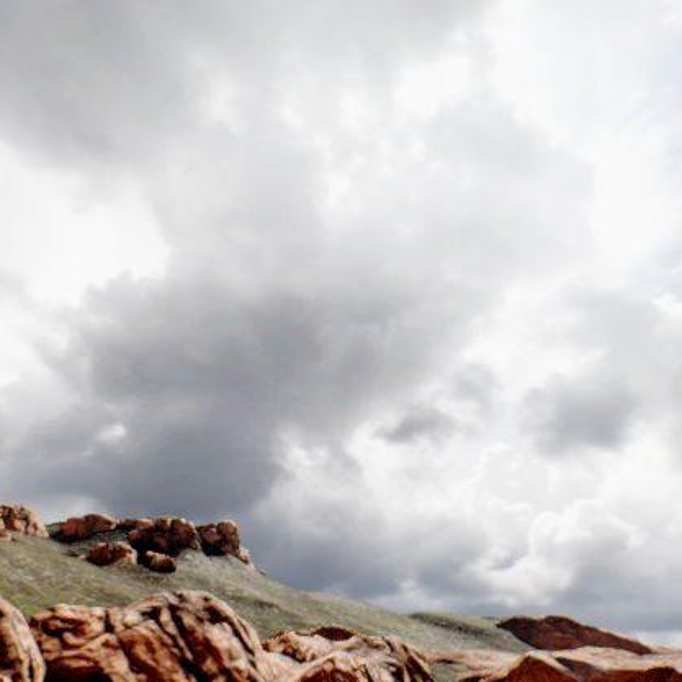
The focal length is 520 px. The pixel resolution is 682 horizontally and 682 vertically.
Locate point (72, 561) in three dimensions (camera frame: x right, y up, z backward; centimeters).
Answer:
(-3487, -2907, -6899)

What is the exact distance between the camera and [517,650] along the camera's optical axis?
77195mm

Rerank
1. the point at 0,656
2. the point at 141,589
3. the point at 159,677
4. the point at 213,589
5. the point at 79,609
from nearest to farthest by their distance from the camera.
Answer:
the point at 0,656
the point at 159,677
the point at 79,609
the point at 141,589
the point at 213,589

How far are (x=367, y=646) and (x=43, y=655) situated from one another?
2249 cm

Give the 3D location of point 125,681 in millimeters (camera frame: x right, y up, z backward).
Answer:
(-12167, -19388, -29659)

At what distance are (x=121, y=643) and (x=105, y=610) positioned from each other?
4.55 meters

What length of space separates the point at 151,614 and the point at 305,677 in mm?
10973

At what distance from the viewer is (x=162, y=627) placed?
112ft

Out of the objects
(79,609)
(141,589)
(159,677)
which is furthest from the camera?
(141,589)

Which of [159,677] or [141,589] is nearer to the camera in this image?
[159,677]

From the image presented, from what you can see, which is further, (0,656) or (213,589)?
(213,589)

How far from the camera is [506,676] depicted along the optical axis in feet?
154

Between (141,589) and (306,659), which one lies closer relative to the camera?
(306,659)

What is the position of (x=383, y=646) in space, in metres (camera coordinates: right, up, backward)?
(3.47, -24.28, -40.66)

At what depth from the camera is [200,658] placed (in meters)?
32.9

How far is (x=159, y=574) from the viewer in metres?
72.3

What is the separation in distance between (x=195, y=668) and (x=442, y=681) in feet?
108

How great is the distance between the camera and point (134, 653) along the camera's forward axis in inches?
1240

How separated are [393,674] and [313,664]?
6.70 metres

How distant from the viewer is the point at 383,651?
3997cm

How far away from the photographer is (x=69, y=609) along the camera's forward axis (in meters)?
33.8

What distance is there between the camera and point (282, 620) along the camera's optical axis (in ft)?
217

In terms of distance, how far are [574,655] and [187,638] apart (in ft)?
117
